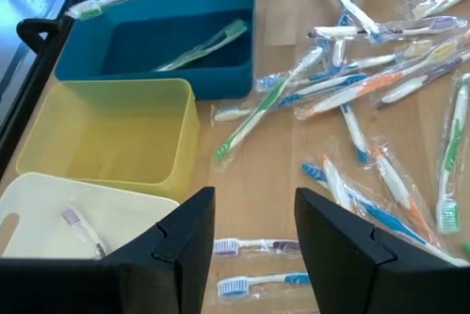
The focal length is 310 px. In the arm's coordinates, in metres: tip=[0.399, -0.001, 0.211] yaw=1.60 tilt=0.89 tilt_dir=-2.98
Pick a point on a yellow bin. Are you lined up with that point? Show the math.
Yellow bin: pixel (113, 139)
Where the gripper would land if lowered vertically: (273, 277)
Offset right in the picture ≈ -0.196 m
Offset up in the picture ≈ 0.173 m
Picture right, in the arm's axes = (cos(yaw), sin(yaw)) = (cos(1.60), sin(1.60)) = (-0.029, 1.000)
Picture up, in the arm's axes = (-sin(yaw), cos(yaw)) = (-1.000, -0.029)
Move = offset right * picture right + offset up * picture up = -0.196 * (-0.029, 1.000) + 0.173 * (-1.000, -0.029) = (-0.167, -0.201) m
Goal = tip + move = (0.399, -0.001) + (-0.167, -0.201) = (0.232, -0.202) m
Distance to move = sqrt((-0.167)^2 + (-0.201)^2) = 0.261 m
Lined up (within 0.02 m)? 0.261 >= 0.02, so no
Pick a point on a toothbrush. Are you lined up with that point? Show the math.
Toothbrush: pixel (447, 215)
Where the gripper would land if lowered vertically: (273, 277)
Offset right in the picture ≈ 0.164 m
Offset up in the picture ≈ 0.048 m
Picture right, in the arm's axes = (cos(yaw), sin(yaw)) = (cos(1.60), sin(1.60)) = (-0.029, 1.000)
Picture up, in the arm's axes = (-sin(yaw), cos(yaw)) = (-1.000, -0.029)
Move = offset right * picture right + offset up * picture up = 0.164 * (-0.029, 1.000) + 0.048 * (-1.000, -0.029) = (-0.053, 0.163) m
Goal = tip + move = (0.399, -0.001) + (-0.053, 0.163) = (0.346, 0.162) m
Distance to move = sqrt((-0.053)^2 + 0.163^2) = 0.171 m
Lined up (within 0.02 m)? 0.171 >= 0.02, so no
